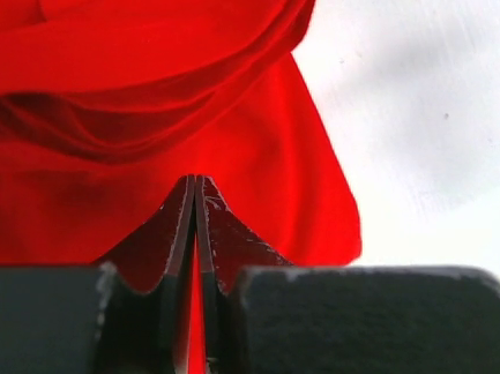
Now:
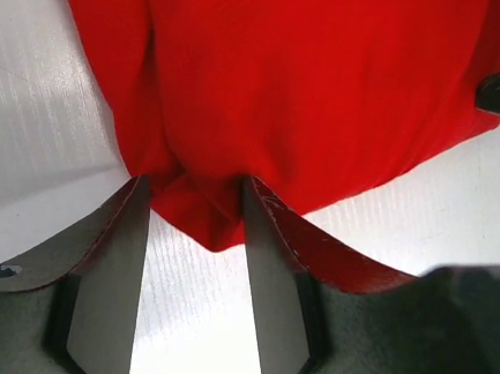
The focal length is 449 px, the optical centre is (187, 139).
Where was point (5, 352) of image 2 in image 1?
on the gripper
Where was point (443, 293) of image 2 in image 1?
on the gripper
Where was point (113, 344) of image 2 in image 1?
on the gripper
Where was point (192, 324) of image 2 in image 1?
out of view
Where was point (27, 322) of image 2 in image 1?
on the gripper
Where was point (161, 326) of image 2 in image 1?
out of view
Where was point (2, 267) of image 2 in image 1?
on the gripper
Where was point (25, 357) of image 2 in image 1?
on the gripper
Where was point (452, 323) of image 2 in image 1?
on the gripper
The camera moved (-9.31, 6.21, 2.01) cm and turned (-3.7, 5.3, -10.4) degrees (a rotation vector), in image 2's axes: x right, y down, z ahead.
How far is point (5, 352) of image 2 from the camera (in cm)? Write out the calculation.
Match in image 1: it moves with the camera, so can't triangulate
Estimated depth ≈ 4.9 cm
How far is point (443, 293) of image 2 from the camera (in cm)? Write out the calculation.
Match in image 1: it moves with the camera, so can't triangulate
Estimated depth ≈ 3.2 cm
